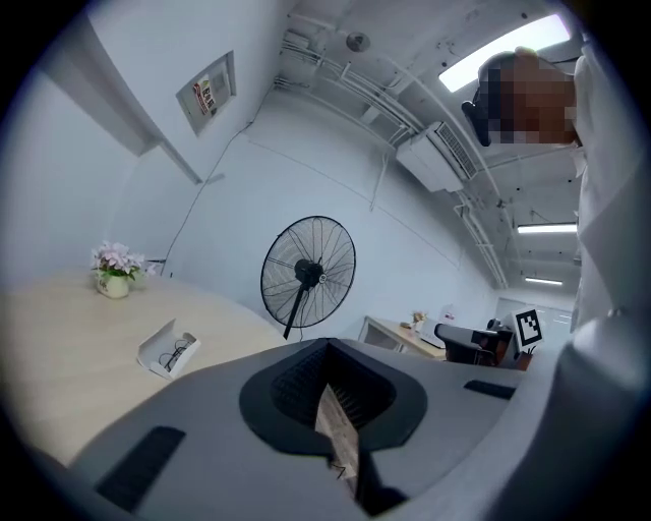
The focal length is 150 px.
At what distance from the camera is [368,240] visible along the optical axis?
6.273 ft

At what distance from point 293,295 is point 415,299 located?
2106 mm

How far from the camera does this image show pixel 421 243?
2268 mm

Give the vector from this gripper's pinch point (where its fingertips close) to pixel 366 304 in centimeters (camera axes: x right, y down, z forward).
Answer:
(52.2, 53.8, 182.4)

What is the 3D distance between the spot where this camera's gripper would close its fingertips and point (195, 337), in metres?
0.52

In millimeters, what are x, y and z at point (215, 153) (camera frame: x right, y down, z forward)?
(-1059, -1019, 1089)

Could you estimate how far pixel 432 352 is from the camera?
104.1 centimetres

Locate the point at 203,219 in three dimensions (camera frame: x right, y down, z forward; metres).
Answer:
(-1.212, -0.404, 1.254)

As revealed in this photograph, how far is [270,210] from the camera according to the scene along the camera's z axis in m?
1.50

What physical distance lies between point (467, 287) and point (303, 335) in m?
4.04

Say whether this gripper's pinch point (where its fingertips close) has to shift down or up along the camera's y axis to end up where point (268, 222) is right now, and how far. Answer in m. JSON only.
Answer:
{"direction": "up", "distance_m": 0.442}

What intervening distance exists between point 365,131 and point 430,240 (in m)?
2.04

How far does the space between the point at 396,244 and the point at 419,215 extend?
0.75 meters

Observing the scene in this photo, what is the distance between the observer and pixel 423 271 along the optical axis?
2307 mm

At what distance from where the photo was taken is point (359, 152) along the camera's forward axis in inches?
70.69

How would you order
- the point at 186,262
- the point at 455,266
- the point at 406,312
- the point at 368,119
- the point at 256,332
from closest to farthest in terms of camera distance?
1. the point at 256,332
2. the point at 186,262
3. the point at 368,119
4. the point at 406,312
5. the point at 455,266

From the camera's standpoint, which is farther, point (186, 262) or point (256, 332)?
point (186, 262)

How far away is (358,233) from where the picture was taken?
1.86m

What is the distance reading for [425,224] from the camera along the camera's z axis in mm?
2297

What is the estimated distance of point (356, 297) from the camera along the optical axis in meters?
1.88

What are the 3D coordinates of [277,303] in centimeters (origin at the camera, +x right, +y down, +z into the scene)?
(-34.3, 30.6, 101.7)

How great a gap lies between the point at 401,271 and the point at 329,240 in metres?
1.54

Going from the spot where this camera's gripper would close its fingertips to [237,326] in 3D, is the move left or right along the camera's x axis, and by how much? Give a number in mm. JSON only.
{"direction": "left", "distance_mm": 394}

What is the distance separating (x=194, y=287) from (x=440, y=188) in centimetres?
311.0

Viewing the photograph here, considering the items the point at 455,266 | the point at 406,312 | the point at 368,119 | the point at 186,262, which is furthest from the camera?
the point at 455,266

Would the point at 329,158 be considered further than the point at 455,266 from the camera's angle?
No

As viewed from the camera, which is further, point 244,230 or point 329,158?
point 329,158
